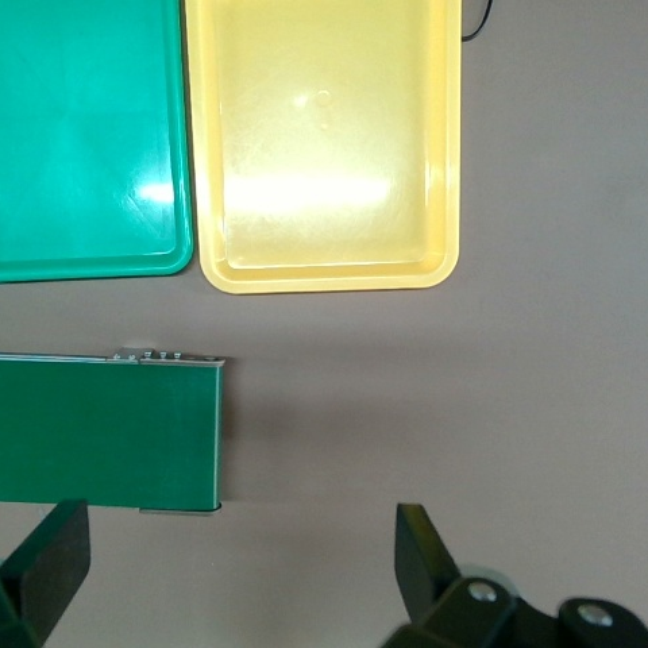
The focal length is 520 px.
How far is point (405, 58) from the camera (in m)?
0.530
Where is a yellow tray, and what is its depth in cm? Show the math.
Pixel: (327, 100)
Edges: (193, 146), (458, 146)
Size in pixels = 458 − 193 = 265 px
Real size ≈ 26.5 cm
Distance from the camera = focal length × real size ÷ size in pixels = 520 × 26.5 ÷ 265 = 52.0 cm
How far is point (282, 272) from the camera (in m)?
0.557
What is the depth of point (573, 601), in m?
0.099
